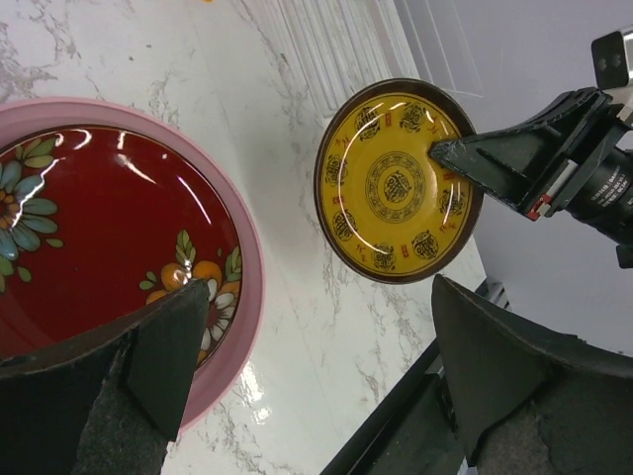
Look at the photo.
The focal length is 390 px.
Input: The pink plate at 27,118 or the dark red floral plate at 111,222: which is farther from the fingertips of the gripper?
Output: the pink plate
Input: which way to slide the yellow-gold plate at 397,213 so it lines up with the gripper, left or right in the photo?
Output: left
Input: For the yellow-gold plate at 397,213 to reach the pink plate at 27,118, which depth direction relative to the camera is needed: farther or closer?
Output: closer
